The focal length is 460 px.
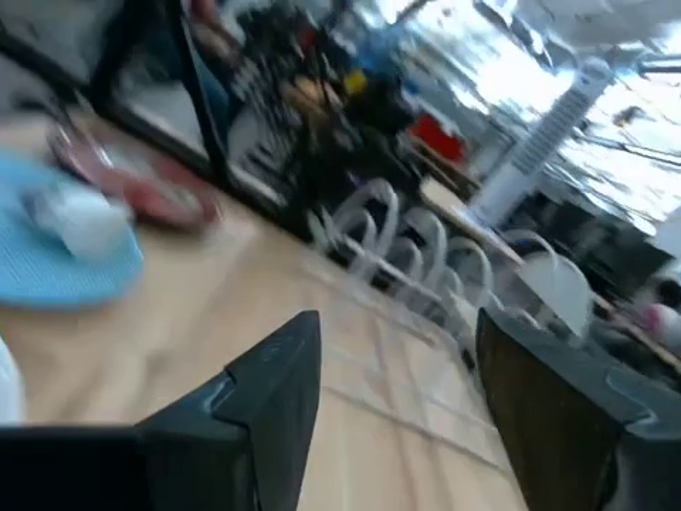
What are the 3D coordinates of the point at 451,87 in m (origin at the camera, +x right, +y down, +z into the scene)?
(1.083, -1.633, 4.454)

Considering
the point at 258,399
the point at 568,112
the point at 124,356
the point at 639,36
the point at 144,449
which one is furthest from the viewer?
the point at 639,36

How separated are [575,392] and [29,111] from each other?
27.69 inches

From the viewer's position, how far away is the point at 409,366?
0.63 m

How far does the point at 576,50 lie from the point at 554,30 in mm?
312

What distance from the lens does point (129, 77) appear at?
2.375 ft

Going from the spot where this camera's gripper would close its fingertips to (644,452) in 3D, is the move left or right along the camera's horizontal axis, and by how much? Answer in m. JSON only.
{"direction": "right", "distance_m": 0.022}

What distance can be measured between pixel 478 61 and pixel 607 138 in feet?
5.26

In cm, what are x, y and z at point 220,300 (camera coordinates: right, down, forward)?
(-12.7, 4.7, 49.1)

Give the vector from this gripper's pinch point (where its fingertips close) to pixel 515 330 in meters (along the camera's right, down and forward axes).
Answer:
(0.022, -0.004, -0.019)

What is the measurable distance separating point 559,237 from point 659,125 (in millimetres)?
1704

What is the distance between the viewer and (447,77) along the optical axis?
174.36 inches

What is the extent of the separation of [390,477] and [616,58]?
521.7 cm

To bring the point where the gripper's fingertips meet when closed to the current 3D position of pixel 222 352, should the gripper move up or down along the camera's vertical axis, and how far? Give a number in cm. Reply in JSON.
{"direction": "down", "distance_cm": 6.9}

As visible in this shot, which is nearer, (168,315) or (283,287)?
(168,315)

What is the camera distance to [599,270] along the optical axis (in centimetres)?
381.0

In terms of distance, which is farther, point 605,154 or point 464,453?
point 605,154

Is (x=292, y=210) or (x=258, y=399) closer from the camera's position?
(x=258, y=399)

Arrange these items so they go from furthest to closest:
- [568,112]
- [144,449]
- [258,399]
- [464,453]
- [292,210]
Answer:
[568,112] > [292,210] > [464,453] > [258,399] > [144,449]

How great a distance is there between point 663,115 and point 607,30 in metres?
1.00

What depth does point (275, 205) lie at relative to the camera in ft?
2.67

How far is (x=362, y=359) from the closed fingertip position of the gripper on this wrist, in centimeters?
47.8

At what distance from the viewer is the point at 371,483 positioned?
0.39 m

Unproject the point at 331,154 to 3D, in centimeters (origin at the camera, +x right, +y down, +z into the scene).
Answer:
(-1.2, -13.5, 61.5)

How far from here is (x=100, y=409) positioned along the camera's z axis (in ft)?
0.97

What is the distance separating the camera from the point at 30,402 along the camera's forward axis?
272mm

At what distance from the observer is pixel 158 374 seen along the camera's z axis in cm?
35.0
